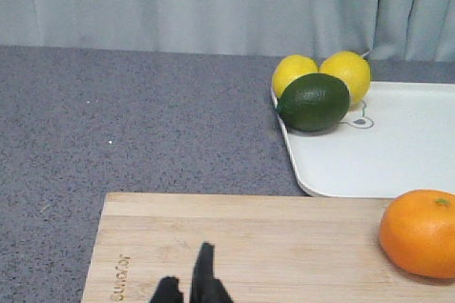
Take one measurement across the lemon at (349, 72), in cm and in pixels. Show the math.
Actual span ~ 6.3 cm
Endpoints: (332, 55), (367, 91)
Span in pixels = sqrt((367 - 332)**2 + (91 - 55)**2) = 50 px
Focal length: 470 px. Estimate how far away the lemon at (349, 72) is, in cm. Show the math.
Depth = focal length * actual span / span in pixels = 470 * 6.3 / 50 = 59.2 cm
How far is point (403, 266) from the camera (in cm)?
36.6
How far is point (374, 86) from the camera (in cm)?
66.1
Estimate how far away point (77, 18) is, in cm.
71.0
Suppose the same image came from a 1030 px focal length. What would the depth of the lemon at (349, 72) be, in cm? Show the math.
Depth = focal length * actual span / span in pixels = 1030 * 6.3 / 50 = 129.8 cm
